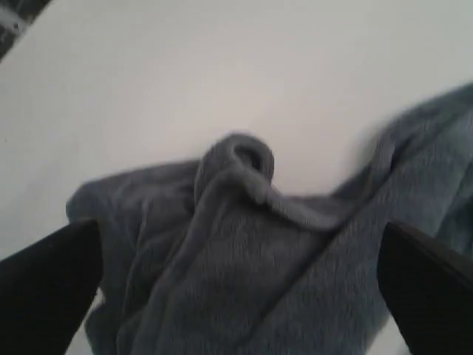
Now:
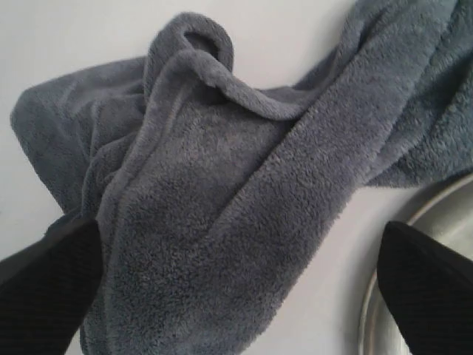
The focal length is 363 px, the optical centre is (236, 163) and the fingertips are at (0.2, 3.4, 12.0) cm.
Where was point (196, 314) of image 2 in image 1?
out of view
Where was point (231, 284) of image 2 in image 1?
out of view
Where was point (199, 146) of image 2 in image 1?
[244, 249]
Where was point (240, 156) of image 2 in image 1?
[282, 261]
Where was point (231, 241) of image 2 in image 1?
[275, 347]
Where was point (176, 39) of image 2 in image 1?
[226, 154]
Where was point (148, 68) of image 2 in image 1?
[199, 177]
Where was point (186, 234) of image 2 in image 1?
[230, 337]
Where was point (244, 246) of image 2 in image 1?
[289, 353]
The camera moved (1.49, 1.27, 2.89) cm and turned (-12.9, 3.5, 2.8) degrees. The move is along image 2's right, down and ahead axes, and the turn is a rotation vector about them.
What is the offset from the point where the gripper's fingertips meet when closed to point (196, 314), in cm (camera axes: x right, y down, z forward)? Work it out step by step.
In image 1: out of view, so can't triangulate
Depth by eye ≈ 20.7 cm
Right of the camera = (x − centre x) × depth / focal length = (196 − 236) × 20.7 / 363 = -2.3 cm
Down from the camera = (y − centre y) × depth / focal length = (314 − 163) × 20.7 / 363 = 8.6 cm
From the fingertips = (right, down, depth) − fingertips = (-2.3, 8.6, 20.7) − (0.2, 3.4, 12.0) = (-2.5, 5.2, 8.7) cm
Is that point where the fingertips would close? no
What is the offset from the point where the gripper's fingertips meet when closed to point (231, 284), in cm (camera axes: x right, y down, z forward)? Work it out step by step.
In image 1: out of view, so can't triangulate
Depth by eye ≈ 20.3 cm
Right of the camera = (x − centre x) × depth / focal length = (231 − 236) × 20.3 / 363 = -0.3 cm
Down from the camera = (y − centre y) × depth / focal length = (284 − 163) × 20.3 / 363 = 6.8 cm
From the fingertips = (right, down, depth) − fingertips = (-0.3, 6.8, 20.3) − (0.2, 3.4, 12.0) = (-0.5, 3.4, 8.3) cm
Is that point where the fingertips would close? no
